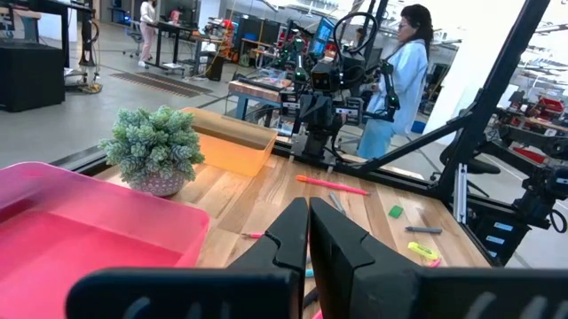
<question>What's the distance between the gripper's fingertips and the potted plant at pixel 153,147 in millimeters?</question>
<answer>372</answer>
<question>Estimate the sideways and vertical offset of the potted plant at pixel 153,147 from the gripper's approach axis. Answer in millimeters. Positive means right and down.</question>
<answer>[-205, 67]</answer>
